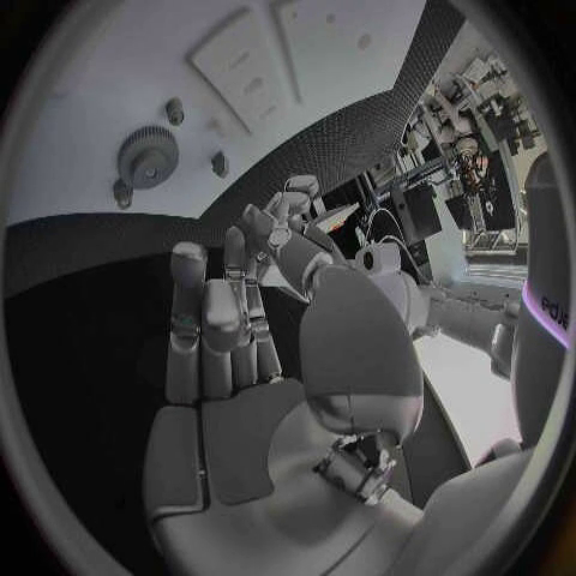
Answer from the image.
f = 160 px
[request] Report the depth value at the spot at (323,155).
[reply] 299 mm.
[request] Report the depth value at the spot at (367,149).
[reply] 335 mm.
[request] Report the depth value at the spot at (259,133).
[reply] 169 mm.
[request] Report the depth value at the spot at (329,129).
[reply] 217 mm.
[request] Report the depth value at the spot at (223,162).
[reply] 165 mm.
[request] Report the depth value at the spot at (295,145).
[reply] 233 mm.
